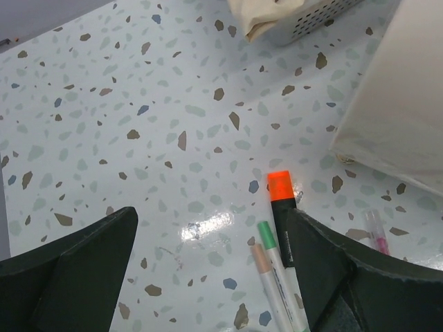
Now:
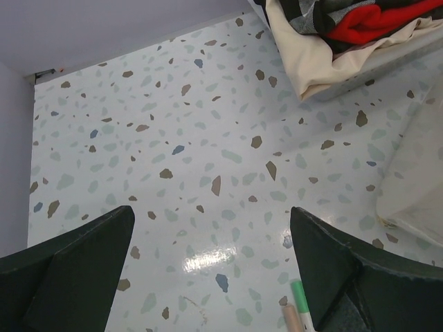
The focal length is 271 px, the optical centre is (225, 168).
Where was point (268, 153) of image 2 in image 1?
[231, 104]
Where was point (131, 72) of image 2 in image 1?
[89, 35]
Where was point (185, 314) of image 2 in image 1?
[162, 262]
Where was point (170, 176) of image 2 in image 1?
[137, 136]
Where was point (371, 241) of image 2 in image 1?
[331, 179]
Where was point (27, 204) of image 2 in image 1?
[1, 178]
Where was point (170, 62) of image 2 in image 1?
[127, 20]
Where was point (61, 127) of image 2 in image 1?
[24, 99]
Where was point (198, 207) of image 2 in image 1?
[166, 163]
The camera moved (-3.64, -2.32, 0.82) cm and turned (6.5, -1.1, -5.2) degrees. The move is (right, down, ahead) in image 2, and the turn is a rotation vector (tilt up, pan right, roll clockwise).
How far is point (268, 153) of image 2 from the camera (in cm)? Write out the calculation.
Match in image 1: (231, 104)
Lens distortion: small
With the camera's turn undone = (231, 104) rotated by (-6.5, 1.1, 5.2) degrees = (240, 137)
Disparity in x = 240 - 268 = -28 px
Pixels from centre = 240 - 225 = 15 px
Depth = (focal length · move right - pixels from centre · move ahead) / disparity = (271 · (-3.64) - 15 · 0.82) / (-28) = (-986.44 - 12.3) / (-28) = -998.74 / (-28) = 35.7 cm
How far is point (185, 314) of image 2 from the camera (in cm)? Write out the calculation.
Match in image 1: (162, 262)
Lens distortion: small
With the camera's turn undone = (162, 262) rotated by (-6.5, 1.1, 5.2) degrees = (155, 291)
Disparity in x = 155 - 185 = -30 px
Pixels from centre = 155 - 225 = -70 px
Depth = (focal length · move right - pixels from centre · move ahead) / disparity = (271 · (-3.64) - (-70) · 0.82) / (-30) = (-986.44 - (-57.4)) / (-30) = -929.04 / (-30) = 31.0 cm
